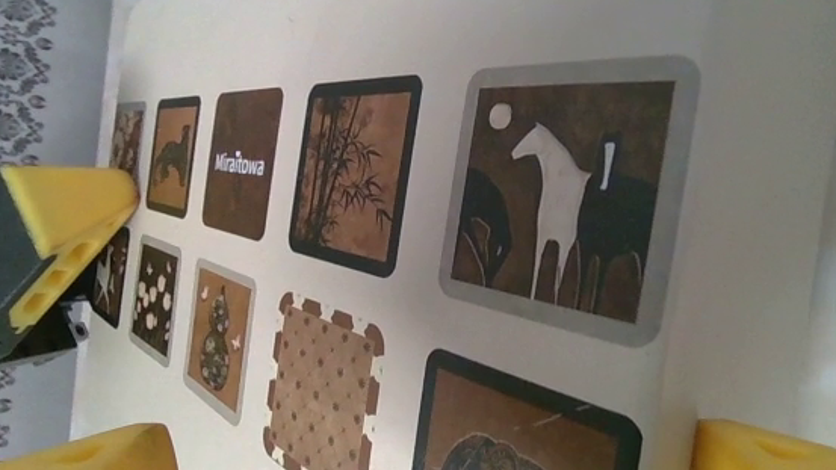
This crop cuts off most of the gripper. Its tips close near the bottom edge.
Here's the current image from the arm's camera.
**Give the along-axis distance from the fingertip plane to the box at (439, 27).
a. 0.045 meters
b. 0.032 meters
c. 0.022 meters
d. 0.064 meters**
a

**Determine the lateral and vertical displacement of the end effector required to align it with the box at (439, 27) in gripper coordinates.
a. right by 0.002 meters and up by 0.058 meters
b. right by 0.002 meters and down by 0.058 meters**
a

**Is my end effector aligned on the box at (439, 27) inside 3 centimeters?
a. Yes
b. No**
b

